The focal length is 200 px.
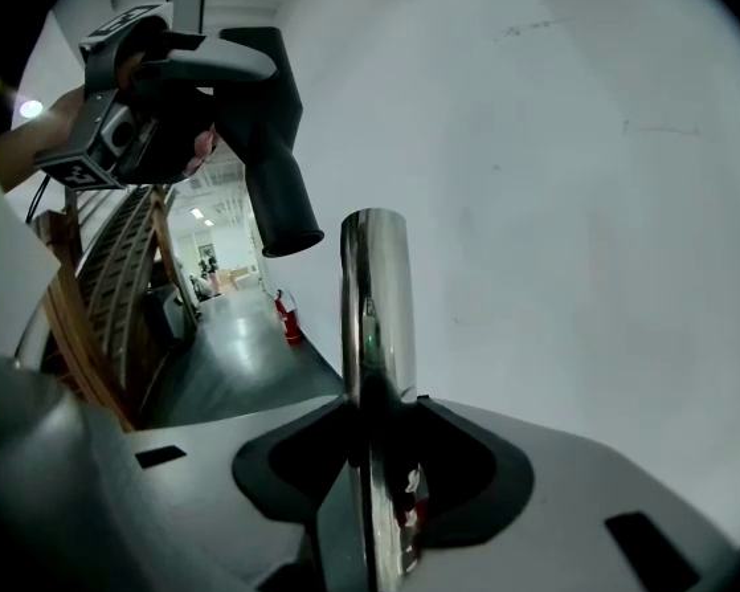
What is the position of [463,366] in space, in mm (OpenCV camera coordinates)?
(179, 136, 347)

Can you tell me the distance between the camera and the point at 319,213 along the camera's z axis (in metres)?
0.682

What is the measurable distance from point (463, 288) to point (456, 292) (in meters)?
0.018

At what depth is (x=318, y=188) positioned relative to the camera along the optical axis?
63.2 cm

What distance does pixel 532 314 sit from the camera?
21.7 centimetres

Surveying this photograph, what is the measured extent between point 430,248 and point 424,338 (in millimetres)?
198

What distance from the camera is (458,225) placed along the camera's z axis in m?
0.274

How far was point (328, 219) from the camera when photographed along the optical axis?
63.5 cm

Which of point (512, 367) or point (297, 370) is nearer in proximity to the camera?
point (512, 367)

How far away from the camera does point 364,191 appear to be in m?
0.433

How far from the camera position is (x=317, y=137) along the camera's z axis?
0.541 meters

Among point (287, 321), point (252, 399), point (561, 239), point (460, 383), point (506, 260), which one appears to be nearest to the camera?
point (561, 239)

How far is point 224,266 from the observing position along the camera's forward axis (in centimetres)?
453.6

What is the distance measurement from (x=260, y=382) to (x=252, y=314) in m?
1.549

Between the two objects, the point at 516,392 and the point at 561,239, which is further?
the point at 516,392

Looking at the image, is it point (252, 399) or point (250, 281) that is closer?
point (252, 399)

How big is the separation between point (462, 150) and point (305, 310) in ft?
4.131

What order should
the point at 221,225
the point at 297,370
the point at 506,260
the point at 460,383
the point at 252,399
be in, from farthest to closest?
the point at 221,225
the point at 297,370
the point at 252,399
the point at 460,383
the point at 506,260

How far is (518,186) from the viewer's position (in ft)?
0.606

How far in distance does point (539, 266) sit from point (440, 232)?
0.526 feet

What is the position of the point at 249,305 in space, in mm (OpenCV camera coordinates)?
(-1921, 152, 2941)

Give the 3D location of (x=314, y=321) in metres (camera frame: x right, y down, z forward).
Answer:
(-0.332, 0.150, 1.167)

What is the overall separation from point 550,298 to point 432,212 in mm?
218
